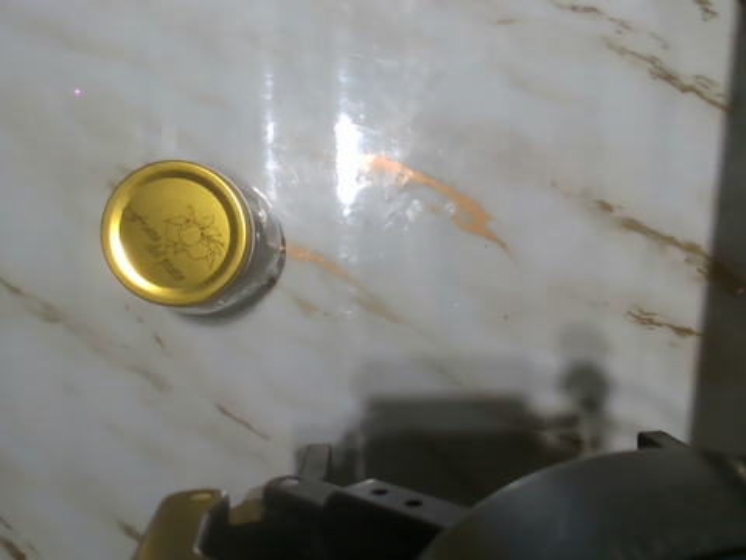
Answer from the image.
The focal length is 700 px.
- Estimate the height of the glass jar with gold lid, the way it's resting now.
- about 9 cm
